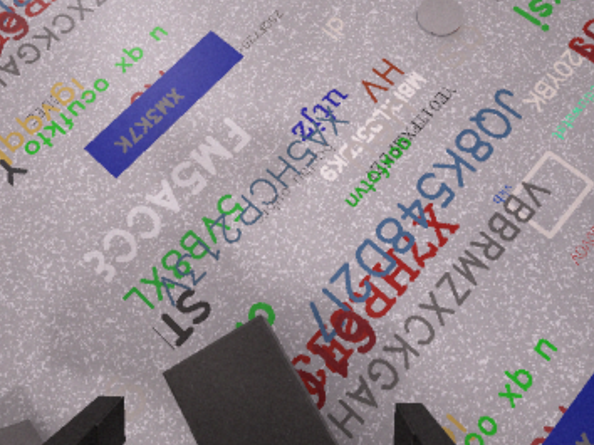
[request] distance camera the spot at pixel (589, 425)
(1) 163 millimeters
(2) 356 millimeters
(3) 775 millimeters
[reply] 1
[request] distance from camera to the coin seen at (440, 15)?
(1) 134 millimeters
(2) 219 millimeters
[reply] 2
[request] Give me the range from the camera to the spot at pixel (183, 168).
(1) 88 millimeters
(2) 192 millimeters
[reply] 2
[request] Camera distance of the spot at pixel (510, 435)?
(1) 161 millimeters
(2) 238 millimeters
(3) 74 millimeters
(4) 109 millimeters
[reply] 1
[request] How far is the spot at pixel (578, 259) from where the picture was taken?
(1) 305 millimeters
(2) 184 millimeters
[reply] 2
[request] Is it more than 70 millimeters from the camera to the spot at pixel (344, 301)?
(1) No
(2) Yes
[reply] 2
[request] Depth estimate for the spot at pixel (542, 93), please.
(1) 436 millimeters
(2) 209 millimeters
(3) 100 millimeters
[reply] 2
